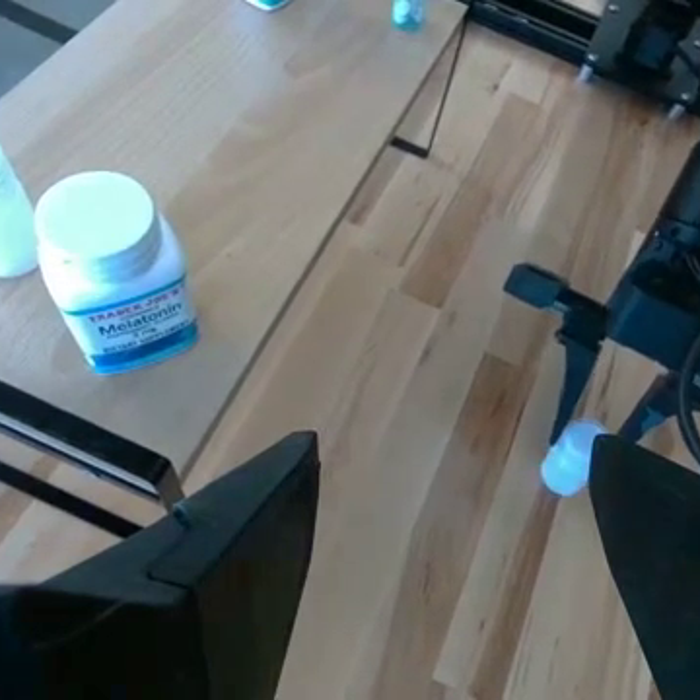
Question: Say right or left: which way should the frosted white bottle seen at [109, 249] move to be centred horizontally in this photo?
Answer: Right.

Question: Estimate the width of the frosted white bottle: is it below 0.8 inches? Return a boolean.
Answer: False

